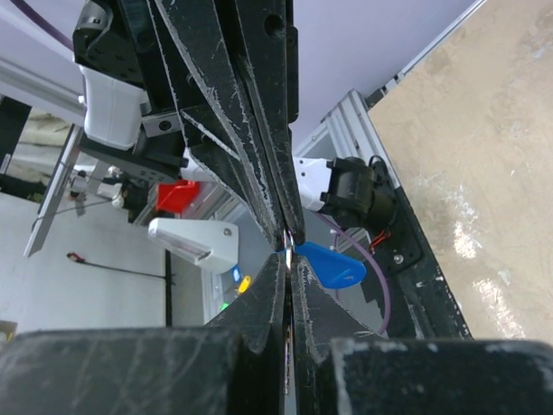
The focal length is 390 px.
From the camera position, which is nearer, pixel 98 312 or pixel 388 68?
pixel 388 68

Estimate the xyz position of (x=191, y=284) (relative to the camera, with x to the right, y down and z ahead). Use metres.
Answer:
(-0.605, 0.548, 2.815)

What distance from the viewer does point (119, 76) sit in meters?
0.300

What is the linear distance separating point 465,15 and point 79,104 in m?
0.697

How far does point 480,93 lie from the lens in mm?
573

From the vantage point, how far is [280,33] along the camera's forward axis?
145 mm

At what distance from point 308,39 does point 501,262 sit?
0.495m

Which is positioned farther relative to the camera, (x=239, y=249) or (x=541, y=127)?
(x=239, y=249)

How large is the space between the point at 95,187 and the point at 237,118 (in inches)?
45.22

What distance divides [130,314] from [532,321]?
2685 mm

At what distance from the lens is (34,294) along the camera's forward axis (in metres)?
2.392

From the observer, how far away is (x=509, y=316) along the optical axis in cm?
44.5

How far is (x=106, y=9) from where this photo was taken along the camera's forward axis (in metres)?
0.246

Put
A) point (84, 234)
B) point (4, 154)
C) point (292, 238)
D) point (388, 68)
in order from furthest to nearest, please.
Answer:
point (84, 234), point (4, 154), point (388, 68), point (292, 238)

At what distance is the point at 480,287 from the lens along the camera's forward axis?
1.584 ft

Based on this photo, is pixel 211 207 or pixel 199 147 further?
pixel 211 207

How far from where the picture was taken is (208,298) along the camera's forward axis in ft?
3.220

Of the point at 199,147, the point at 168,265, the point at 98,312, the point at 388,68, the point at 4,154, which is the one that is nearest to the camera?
the point at 199,147

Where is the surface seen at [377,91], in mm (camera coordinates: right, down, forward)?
(203, -232, 784)

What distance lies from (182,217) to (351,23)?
87.1 cm

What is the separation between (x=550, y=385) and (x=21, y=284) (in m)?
2.839

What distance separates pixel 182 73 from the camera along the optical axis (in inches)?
6.76

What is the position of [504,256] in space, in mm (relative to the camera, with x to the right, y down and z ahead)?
(283, 61, 471)
